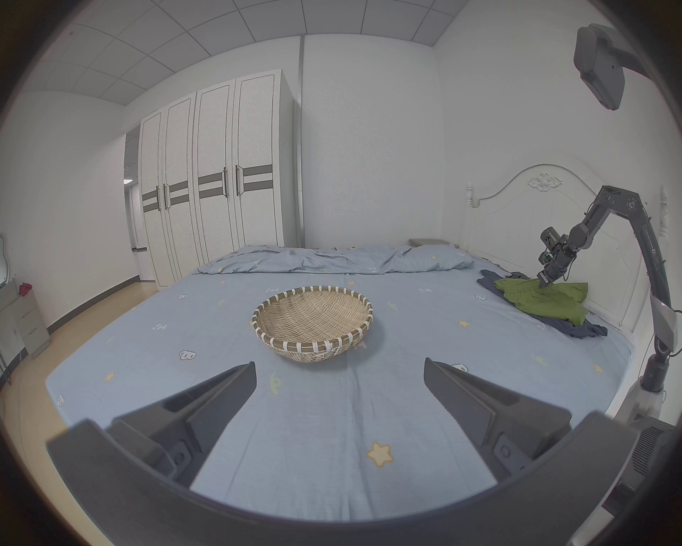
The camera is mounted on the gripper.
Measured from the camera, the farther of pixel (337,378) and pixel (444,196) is pixel (444,196).
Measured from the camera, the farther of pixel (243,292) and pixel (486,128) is pixel (486,128).
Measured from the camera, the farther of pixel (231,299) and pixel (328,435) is pixel (231,299).
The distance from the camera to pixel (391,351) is 39.1 centimeters.
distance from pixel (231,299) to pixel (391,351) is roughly 59.2 centimeters
